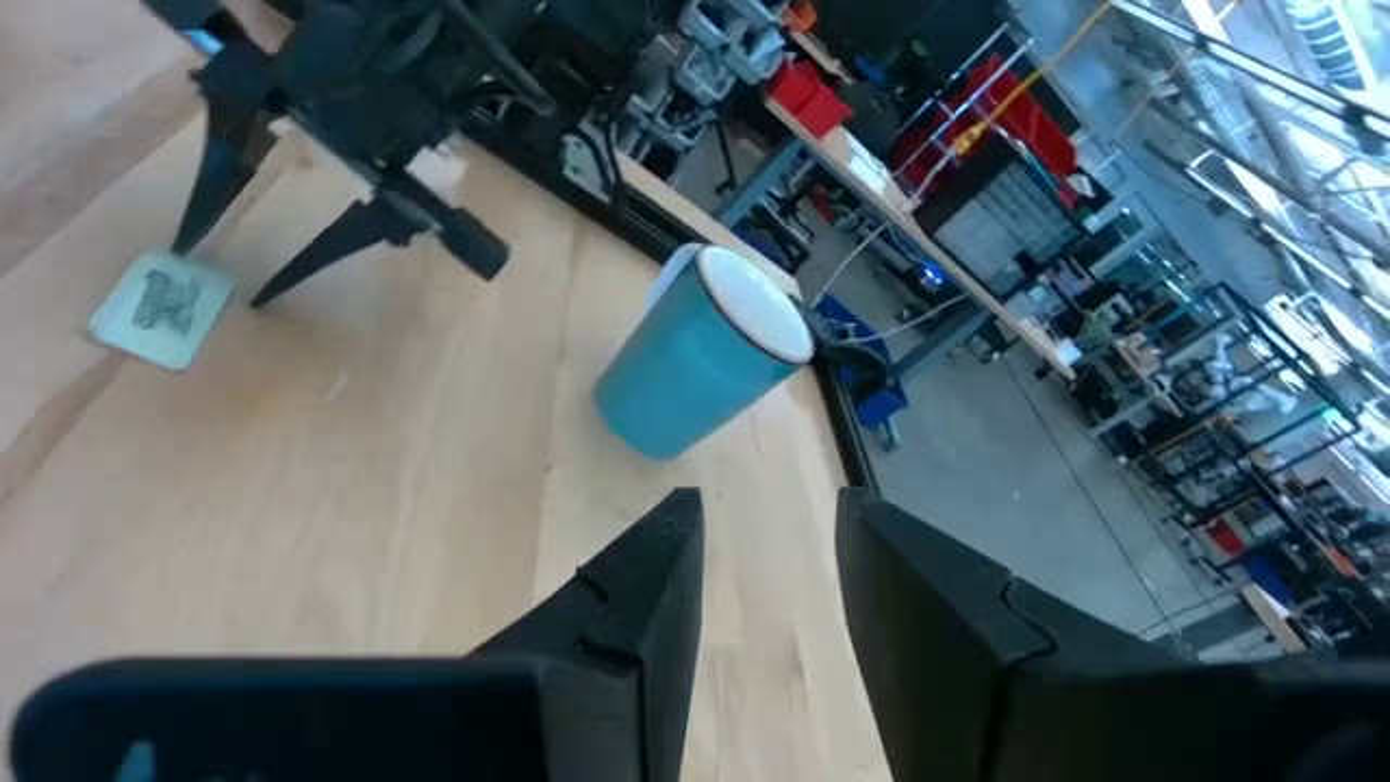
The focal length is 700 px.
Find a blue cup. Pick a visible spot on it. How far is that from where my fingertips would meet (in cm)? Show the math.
Where the fingertips would meet: at (765, 514), depth ≈ 10.9 cm
Blue cup: at (717, 346), depth ≈ 39.2 cm
Ahead = object depth − fingertip depth = 39.2 − 10.9 = 28.3 cm
Right of the fingertips ≈ 0.1 cm
Down from the fingertips ≈ -4.5 cm
Distance = √(ahead² + right² + down²) = √(28.3² + 0.1² + (-4.5)²) = 28.7 cm
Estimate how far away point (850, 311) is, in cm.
345.9
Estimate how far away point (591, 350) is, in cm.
48.8
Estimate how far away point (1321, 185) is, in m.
4.525
